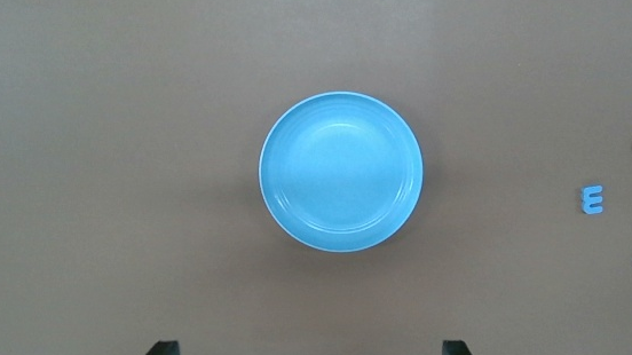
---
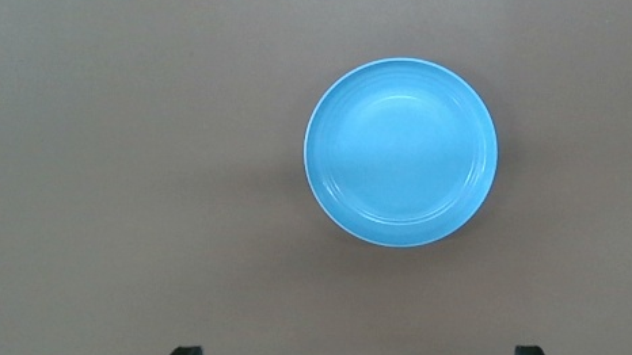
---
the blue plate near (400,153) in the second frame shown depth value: 56 centimeters.
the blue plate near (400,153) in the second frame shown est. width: 20 centimeters.
